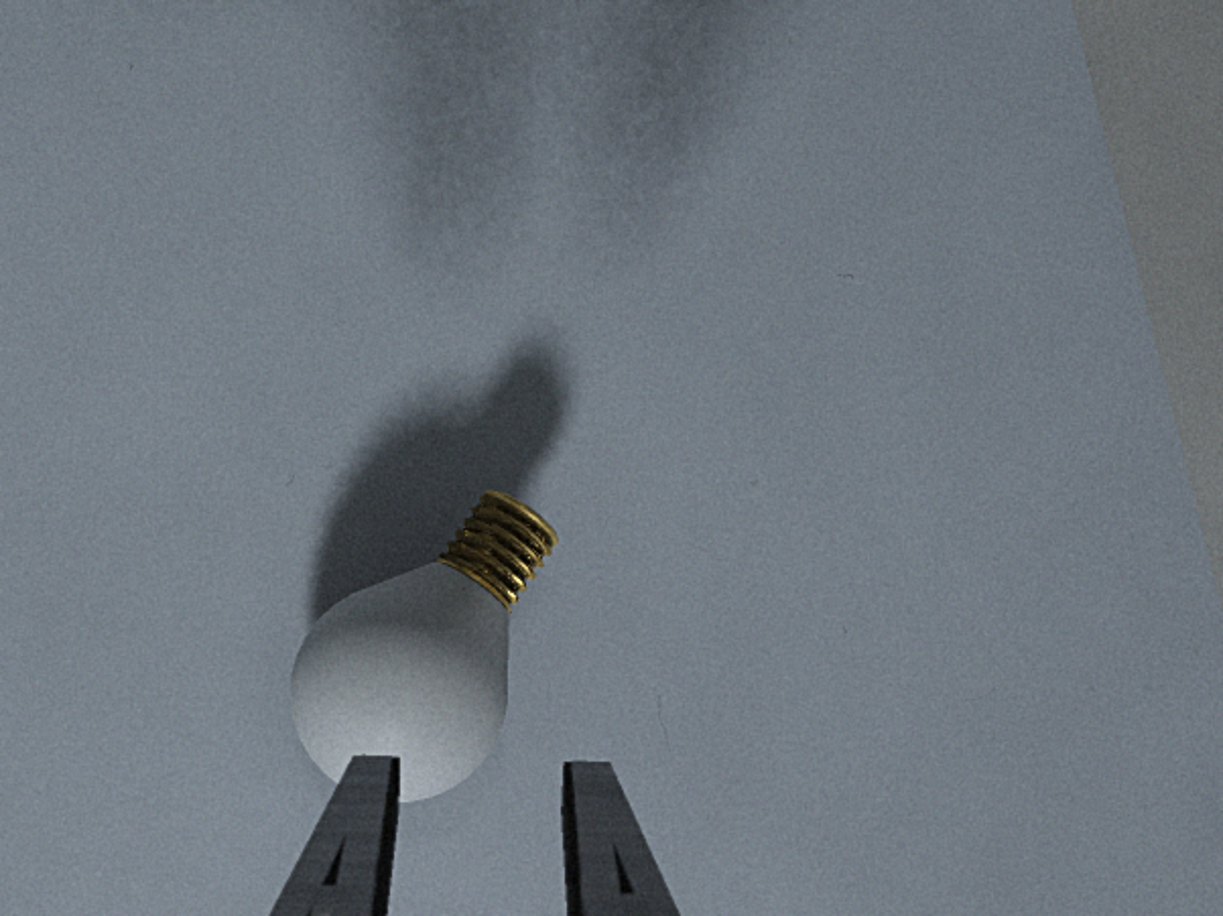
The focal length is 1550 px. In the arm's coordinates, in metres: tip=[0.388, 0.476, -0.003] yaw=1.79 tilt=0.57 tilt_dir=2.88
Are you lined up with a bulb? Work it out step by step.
Bulb: at (421, 657)
Spot straight below the gripper: (399, 763)
Gap right in the picture ≈ 0.002 m
Gap up in the picture ≈ 0.014 m
Picture right, in the arm's axes = (cos(yaw), sin(yaw)) = (cos(1.79), sin(1.79)) = (-0.217, 0.976)
Picture up, in the arm's axes = (-sin(yaw), cos(yaw)) = (-0.976, -0.217)
Move = gap right · picture right + gap up · picture up = 0.002 · (-0.217, 0.976) + 0.014 · (-0.976, -0.217) = (-0.014, -0.001) m
New position = tip + move = (0.388, 0.476) + (-0.014, -0.001) = (0.374, 0.475) m
Distance to move = √((-0.014)² + (-0.001)²) = 0.014 m
Lined up (within 0.02 m)? 0.014 < 0.02, so yes
